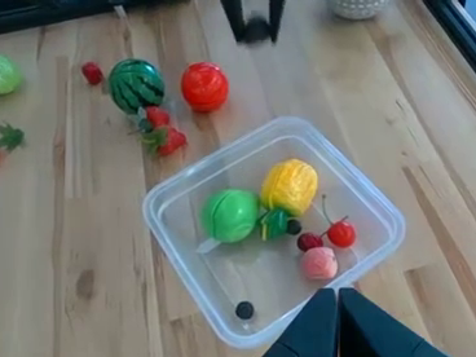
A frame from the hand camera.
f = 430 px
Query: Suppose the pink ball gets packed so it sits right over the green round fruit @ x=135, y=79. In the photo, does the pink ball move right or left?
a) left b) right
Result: a)
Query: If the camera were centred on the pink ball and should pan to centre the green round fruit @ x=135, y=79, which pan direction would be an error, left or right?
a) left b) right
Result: b)
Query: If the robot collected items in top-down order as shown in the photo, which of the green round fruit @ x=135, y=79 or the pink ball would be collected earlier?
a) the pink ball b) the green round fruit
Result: b)
